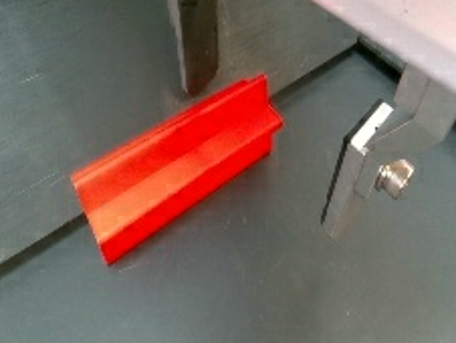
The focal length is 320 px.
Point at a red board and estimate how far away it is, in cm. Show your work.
Position in the image: (132, 192)
Edge pixels: (89, 220), (275, 111)
Apparent span = √((275 − 89)² + (220 − 111)²) = 216 px
Actual span ≈ 10.1 cm
Depth = focal length × actual span ÷ apparent span = 320 × 10.1 ÷ 216 = 15.0 cm
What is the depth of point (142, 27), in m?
0.158
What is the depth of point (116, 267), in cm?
14.6
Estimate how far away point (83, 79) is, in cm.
14.7
